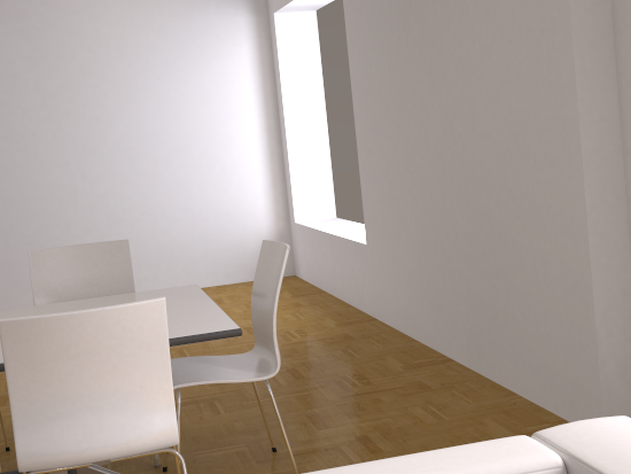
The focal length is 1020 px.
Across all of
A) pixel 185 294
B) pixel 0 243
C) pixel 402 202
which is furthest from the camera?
pixel 0 243

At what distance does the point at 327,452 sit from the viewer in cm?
437

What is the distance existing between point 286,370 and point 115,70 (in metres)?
4.28

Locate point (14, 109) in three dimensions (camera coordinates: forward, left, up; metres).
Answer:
(9.00, 2.66, 1.13)

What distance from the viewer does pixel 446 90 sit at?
5340 millimetres

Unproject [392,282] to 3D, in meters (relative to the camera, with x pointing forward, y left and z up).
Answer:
(6.70, -0.51, -0.30)

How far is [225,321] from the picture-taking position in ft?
12.0

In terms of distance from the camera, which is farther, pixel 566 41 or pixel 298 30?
pixel 298 30

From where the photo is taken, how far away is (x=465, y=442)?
4.31 metres

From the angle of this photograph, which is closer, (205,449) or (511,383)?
(205,449)

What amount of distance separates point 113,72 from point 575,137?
5969 mm

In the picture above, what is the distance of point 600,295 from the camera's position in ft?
13.4

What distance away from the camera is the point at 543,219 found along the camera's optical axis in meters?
4.43

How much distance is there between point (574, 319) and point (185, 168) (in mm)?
5699

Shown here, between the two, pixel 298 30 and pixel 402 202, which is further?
pixel 298 30

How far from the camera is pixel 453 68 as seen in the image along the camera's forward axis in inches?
205

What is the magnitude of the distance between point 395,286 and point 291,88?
3.25m

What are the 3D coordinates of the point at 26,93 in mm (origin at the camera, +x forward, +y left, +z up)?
(9014, 2550, 1270)

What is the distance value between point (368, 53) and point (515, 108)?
220 cm

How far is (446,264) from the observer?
5674 millimetres

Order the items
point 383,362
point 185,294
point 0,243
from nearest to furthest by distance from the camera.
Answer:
point 185,294, point 383,362, point 0,243

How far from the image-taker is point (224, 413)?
16.9 ft

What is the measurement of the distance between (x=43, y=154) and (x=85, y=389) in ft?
21.1
